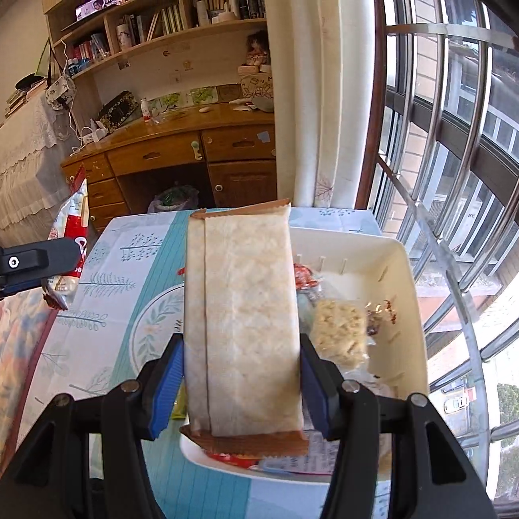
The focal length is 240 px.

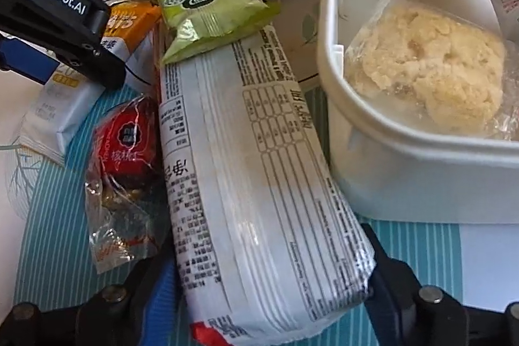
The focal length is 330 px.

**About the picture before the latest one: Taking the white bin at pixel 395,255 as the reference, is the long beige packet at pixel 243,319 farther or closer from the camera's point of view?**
Closer.

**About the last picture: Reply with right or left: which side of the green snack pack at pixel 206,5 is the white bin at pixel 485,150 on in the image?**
Right.

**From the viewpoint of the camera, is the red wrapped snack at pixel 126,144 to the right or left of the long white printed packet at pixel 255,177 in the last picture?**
Left.

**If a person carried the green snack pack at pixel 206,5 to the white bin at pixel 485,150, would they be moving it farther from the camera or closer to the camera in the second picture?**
Closer.

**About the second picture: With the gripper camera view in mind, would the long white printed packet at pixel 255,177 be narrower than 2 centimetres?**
No.

